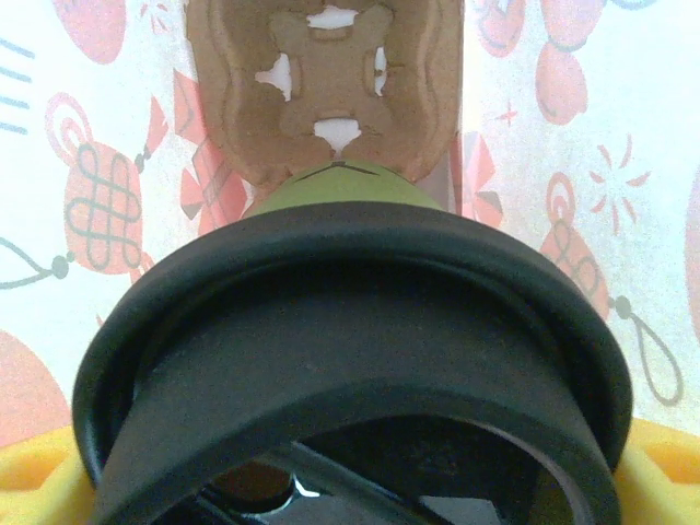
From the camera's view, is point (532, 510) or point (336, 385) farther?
point (532, 510)

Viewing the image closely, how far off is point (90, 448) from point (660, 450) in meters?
0.09

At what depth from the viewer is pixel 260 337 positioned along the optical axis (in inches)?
2.06

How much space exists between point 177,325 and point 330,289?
2.4cm

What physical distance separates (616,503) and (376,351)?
0.04 meters

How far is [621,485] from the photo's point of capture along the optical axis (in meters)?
0.06

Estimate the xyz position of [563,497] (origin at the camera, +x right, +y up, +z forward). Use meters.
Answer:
(0.034, -0.036, 0.066)

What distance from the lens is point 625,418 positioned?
0.210ft

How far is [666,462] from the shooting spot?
2.59 inches

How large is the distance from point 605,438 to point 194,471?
0.06 metres

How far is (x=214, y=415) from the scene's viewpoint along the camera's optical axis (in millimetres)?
47

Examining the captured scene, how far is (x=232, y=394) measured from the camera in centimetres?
4.8

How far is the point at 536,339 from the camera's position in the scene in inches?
2.44

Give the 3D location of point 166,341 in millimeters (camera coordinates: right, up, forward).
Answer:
(-26, -11, 62)

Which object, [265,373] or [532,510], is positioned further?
[532,510]

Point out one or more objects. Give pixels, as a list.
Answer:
- takeout coffee (339,186)
- brown cardboard insert (329,88)

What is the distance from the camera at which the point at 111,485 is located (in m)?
0.05
